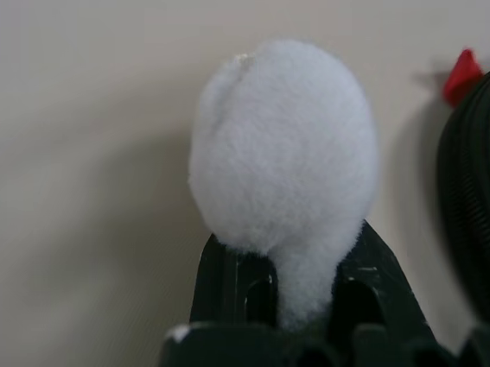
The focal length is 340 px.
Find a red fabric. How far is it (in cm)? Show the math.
Location: (467, 73)
Opposite edges: (444, 96), (475, 60)
Span in the image = √((475 - 444)² + (96 - 60)²) = 48 px
Real span ≈ 2.1 cm
Distance = focal length · real span / span in the image = 340 · 2.1 / 48 = 14.9 cm
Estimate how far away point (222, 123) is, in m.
0.06
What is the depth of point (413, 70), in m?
0.16
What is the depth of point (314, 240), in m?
0.06
